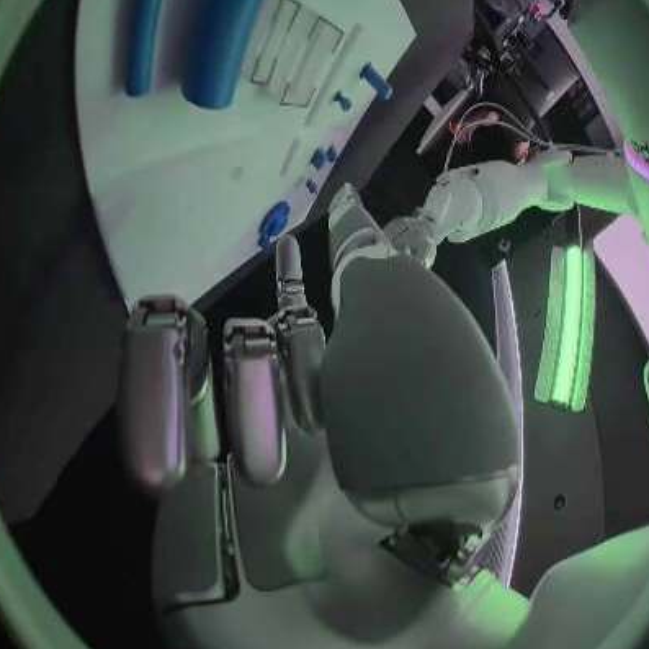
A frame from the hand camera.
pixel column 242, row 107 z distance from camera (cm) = 13.6
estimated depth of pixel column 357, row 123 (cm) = 31.6
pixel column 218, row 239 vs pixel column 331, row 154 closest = pixel column 218, row 239
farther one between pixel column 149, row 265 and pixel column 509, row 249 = pixel column 509, row 249
